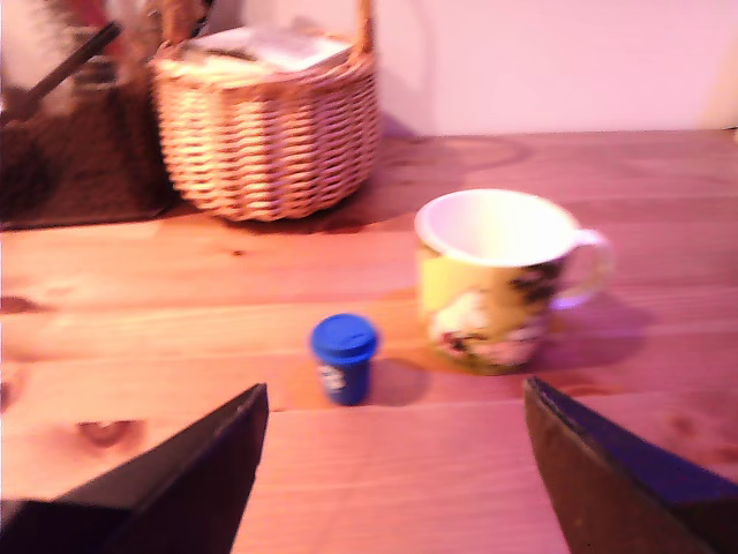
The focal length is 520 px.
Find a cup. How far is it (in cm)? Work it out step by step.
Location: (496, 247)
Edge pixels: (419, 284), (607, 275)
Apparent size = sqrt((607 - 419)**2 + (284 - 275)**2) = 188 px
Real size ~ 11.0 cm
Depth = focal length * real size / apparent size = 520 * 11.0 / 188 = 30.4 cm
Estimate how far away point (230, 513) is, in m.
0.109
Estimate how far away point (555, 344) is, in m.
0.316
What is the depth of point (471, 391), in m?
0.285
